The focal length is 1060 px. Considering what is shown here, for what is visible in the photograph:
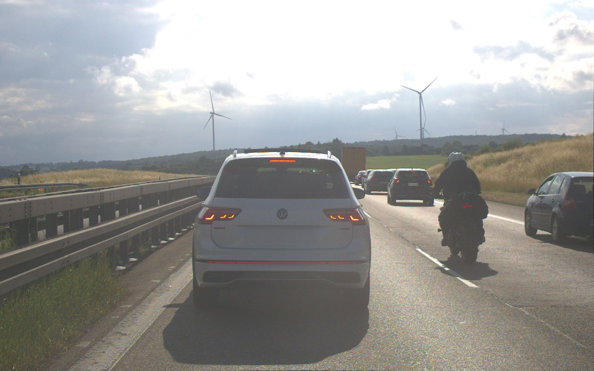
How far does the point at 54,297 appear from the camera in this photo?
29.6ft

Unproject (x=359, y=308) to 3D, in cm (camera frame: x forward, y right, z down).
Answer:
(1053, 64, 125)

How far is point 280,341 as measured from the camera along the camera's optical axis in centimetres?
938

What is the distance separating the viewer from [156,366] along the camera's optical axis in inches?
316

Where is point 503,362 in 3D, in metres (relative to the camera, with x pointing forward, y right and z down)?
(8.22, 1.62, 1.40)

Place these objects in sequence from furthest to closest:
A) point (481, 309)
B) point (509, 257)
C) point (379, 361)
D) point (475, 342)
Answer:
point (509, 257)
point (481, 309)
point (475, 342)
point (379, 361)

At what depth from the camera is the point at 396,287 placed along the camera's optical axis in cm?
1328

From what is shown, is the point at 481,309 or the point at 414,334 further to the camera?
the point at 481,309

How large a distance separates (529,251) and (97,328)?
11078mm

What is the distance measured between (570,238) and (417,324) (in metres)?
11.2

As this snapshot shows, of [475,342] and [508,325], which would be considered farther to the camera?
[508,325]

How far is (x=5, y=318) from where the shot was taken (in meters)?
8.24

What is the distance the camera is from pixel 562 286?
13.5 meters

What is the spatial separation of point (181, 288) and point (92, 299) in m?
3.11

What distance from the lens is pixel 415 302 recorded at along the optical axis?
11765 mm

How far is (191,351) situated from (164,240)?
13169 mm

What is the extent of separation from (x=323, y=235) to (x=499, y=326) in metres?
1.87

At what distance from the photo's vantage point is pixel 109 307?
10551 mm

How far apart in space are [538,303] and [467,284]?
1.92m

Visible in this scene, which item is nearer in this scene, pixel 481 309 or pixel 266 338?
pixel 266 338

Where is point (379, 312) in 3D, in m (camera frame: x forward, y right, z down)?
(10.93, 0.87, 1.34)

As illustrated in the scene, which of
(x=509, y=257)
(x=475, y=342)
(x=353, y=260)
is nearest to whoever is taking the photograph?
(x=475, y=342)

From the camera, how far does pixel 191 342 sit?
9049 mm
